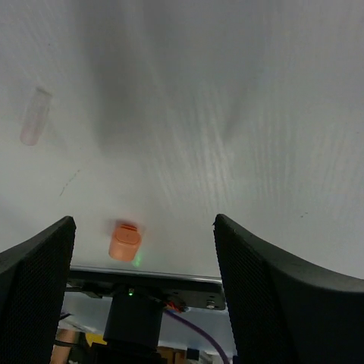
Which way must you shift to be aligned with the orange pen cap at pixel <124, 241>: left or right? Left
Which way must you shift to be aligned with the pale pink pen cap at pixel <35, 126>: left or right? Left
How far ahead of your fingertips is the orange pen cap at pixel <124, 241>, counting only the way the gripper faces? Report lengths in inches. 1.3 in
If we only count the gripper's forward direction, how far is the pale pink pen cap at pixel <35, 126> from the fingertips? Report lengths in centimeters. 4.6 cm
